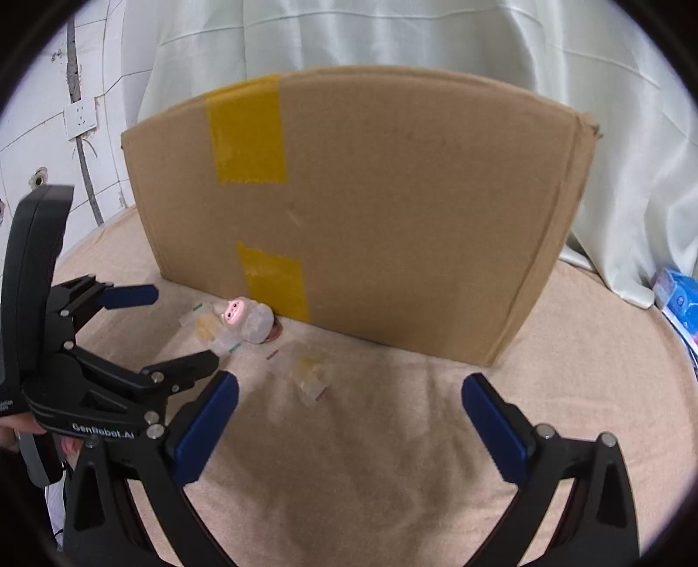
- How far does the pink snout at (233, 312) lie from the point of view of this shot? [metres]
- 0.177 m
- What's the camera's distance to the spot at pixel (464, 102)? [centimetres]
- 7.4 cm
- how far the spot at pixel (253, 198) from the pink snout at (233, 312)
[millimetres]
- 83 mm
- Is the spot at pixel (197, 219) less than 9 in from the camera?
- yes
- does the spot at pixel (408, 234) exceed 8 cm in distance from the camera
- yes
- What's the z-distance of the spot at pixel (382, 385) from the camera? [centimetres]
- 16.0 cm
